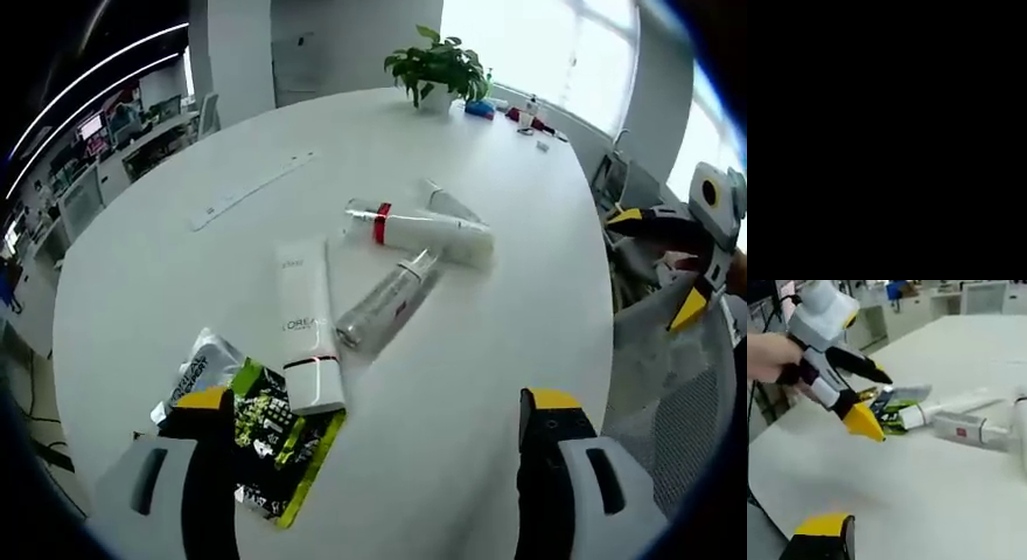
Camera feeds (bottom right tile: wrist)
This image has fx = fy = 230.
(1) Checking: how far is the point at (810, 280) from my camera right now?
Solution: It's 22.9 centimeters away.
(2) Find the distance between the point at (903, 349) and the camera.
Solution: Looks like 80.1 centimeters.
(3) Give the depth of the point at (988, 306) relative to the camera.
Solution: Its depth is about 170.1 centimeters.
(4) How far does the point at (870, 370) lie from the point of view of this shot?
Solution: That's 36.9 centimeters.
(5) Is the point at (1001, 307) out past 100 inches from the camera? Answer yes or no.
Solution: no
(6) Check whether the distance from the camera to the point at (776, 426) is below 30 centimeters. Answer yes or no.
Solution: no
